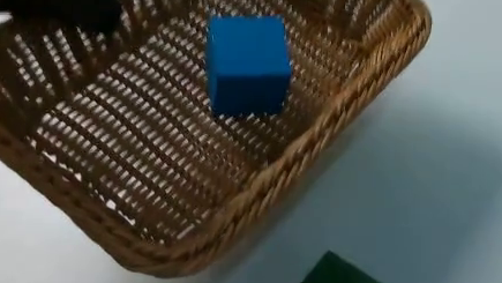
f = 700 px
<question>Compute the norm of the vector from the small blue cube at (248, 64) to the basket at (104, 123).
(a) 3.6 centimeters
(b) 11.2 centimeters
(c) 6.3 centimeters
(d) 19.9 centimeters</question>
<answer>(b)</answer>
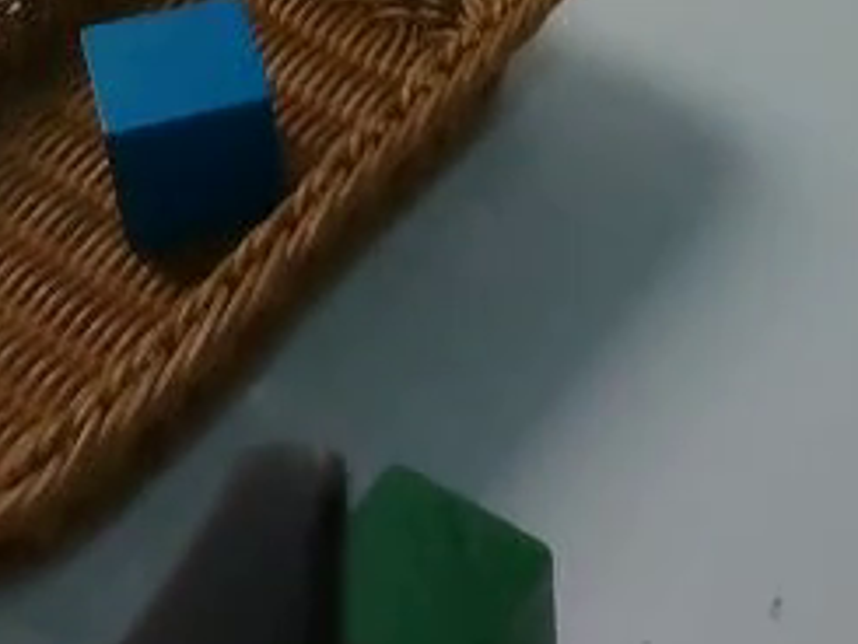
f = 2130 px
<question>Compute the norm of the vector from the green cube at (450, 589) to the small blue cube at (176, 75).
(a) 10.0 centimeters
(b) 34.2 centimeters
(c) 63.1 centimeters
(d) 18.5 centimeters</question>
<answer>(d)</answer>
